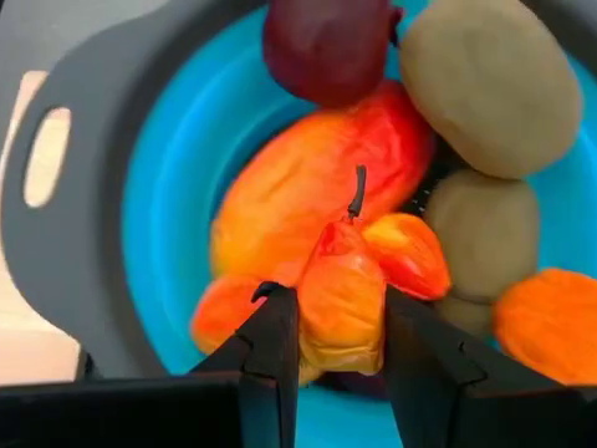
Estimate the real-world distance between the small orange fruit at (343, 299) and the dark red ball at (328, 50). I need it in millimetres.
About 90mm.
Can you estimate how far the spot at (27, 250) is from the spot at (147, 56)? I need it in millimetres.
About 73mm.
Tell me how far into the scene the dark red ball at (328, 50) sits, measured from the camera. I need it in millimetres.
About 138mm.
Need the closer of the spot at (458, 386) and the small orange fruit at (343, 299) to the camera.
The spot at (458, 386).
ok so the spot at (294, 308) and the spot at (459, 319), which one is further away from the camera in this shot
The spot at (459, 319).
